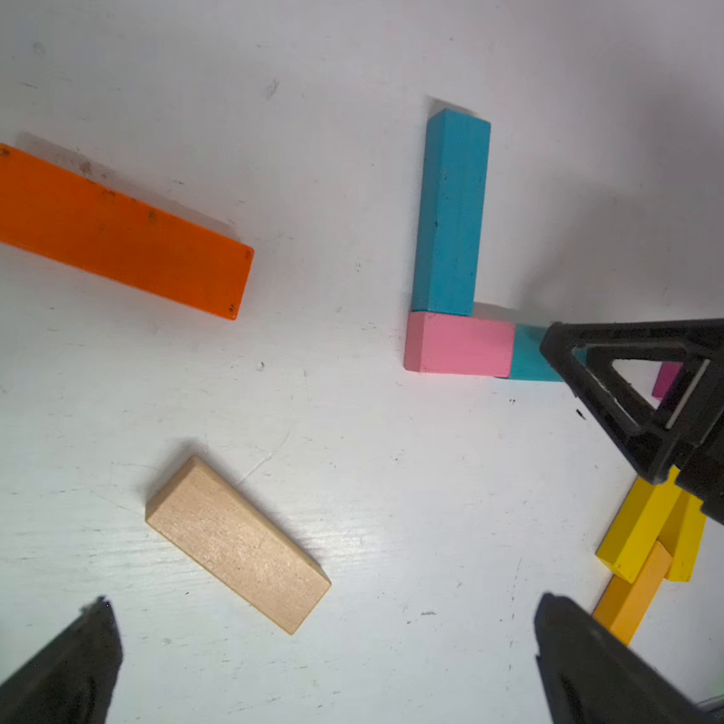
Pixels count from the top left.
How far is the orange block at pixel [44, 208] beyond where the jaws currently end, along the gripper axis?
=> Something like 9.4 cm.
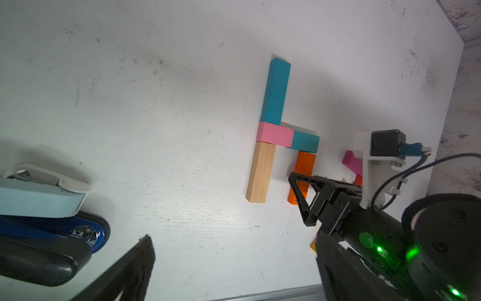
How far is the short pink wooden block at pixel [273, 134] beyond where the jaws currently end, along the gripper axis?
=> Something like 18.0 cm.
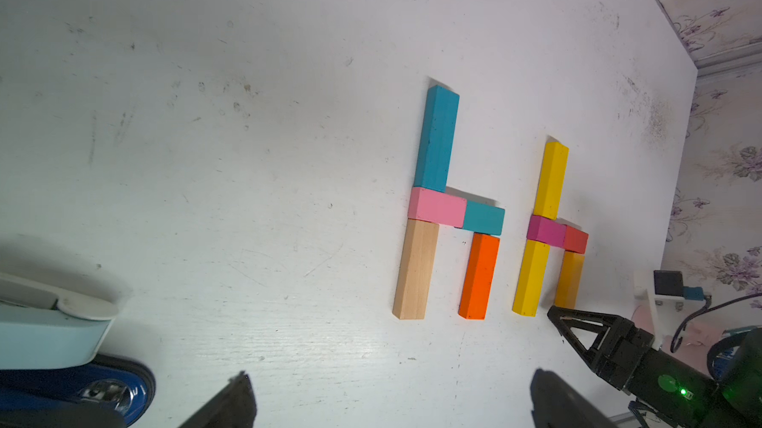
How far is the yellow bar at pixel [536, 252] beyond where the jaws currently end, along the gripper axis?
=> Something like 24.8 cm.
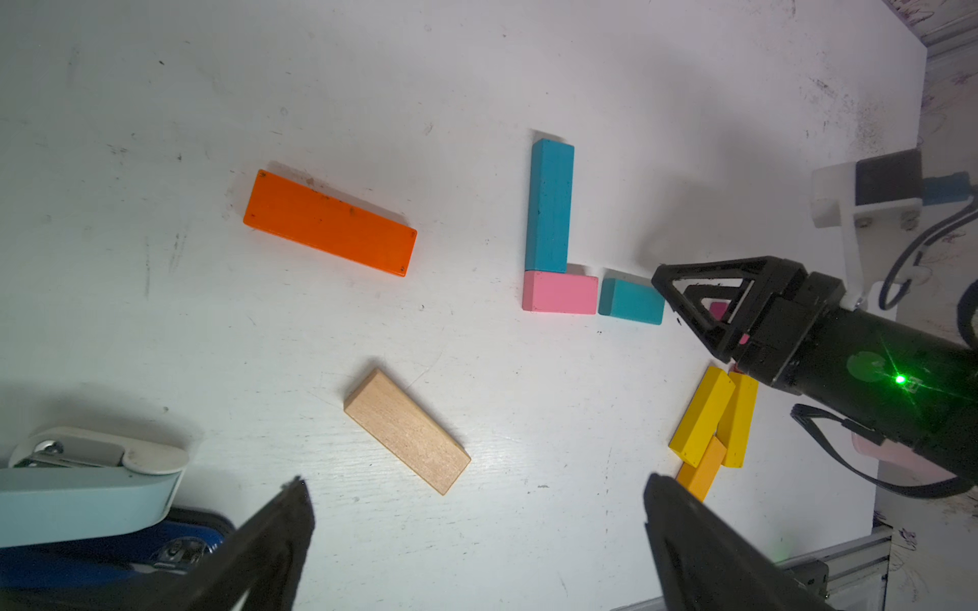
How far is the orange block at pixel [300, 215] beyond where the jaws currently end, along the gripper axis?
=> Something like 12.9 cm.
